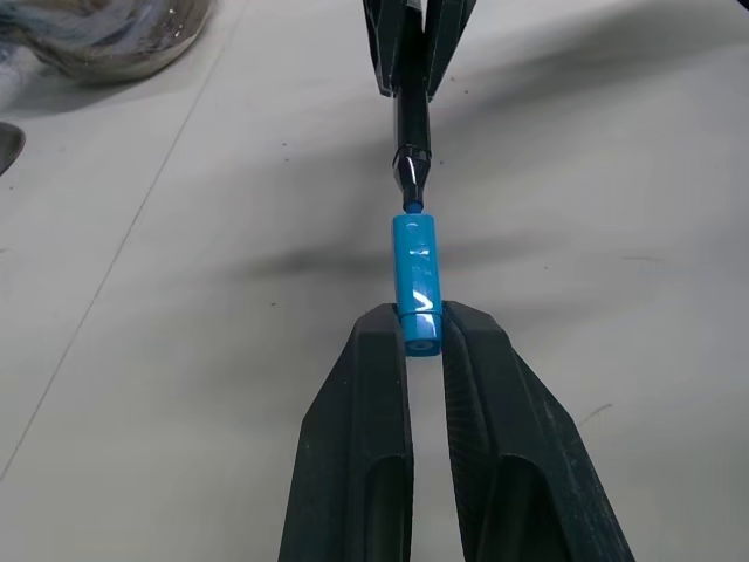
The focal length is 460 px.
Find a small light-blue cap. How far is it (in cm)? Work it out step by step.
Position in the image: (417, 276)
Endpoints: (412, 213), (423, 355)
Size in pixels = √((423 − 412)² + (355 − 213)²) = 142 px
True size ≈ 3.5 cm
Distance = focal length × true size / size in pixels = 460 × 3.5 / 142 = 11.3 cm
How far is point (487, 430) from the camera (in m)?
0.06
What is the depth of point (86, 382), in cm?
22.0
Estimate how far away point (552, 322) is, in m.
0.17
